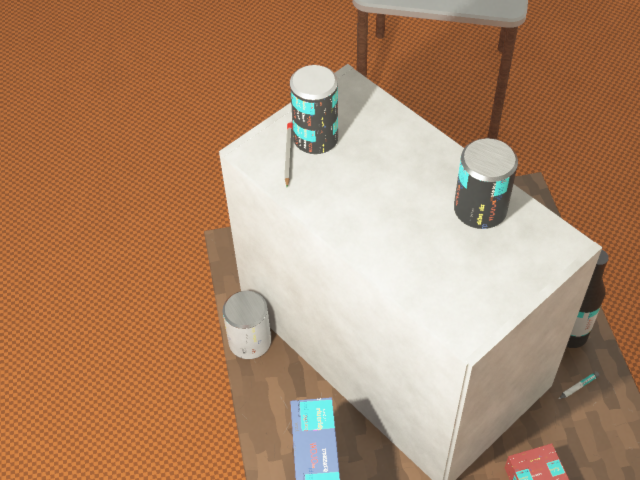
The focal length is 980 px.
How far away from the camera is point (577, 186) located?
105.59 inches

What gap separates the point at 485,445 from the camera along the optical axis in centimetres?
154.6

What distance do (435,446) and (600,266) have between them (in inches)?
14.82

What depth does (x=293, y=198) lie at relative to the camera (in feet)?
4.507

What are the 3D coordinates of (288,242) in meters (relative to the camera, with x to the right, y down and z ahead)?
(-0.046, 0.004, 1.420)

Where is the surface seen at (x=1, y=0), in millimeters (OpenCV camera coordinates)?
(-1043, -784, 3192)

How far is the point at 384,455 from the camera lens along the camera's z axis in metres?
1.567

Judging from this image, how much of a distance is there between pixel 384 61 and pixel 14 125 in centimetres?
112.1

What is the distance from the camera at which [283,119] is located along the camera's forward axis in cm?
146.4

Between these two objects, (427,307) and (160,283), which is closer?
(427,307)

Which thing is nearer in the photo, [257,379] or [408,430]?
[408,430]

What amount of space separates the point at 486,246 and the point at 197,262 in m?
1.355

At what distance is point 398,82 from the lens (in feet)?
9.621

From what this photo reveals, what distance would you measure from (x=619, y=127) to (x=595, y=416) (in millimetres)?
1415

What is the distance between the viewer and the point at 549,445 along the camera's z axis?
1522 millimetres

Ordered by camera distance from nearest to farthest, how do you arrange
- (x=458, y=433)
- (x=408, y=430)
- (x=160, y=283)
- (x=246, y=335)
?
(x=458, y=433) < (x=408, y=430) < (x=246, y=335) < (x=160, y=283)

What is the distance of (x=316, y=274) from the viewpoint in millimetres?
1410
